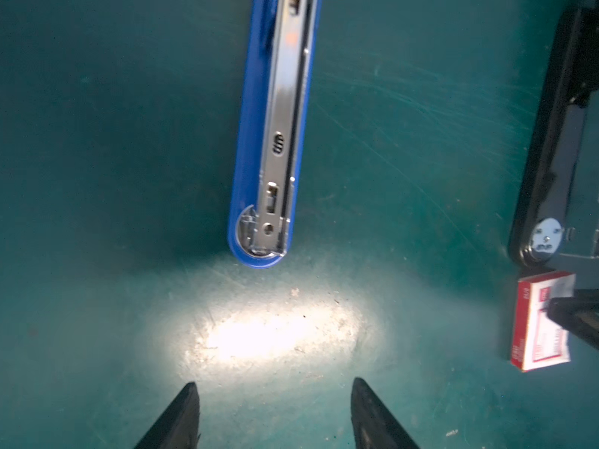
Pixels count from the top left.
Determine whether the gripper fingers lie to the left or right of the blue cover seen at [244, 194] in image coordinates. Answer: Right
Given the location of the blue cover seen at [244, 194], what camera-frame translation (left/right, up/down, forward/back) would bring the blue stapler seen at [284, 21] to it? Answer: Left 2 centimeters; down 6 centimeters; forward 3 centimeters
